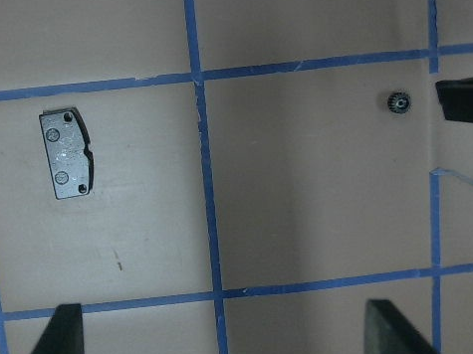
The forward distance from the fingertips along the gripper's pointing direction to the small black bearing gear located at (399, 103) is 0.319 m.
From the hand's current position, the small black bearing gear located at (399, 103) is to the right.
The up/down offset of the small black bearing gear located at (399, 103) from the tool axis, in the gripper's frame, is 0.067 m up.
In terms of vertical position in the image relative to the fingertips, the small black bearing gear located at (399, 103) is further up.
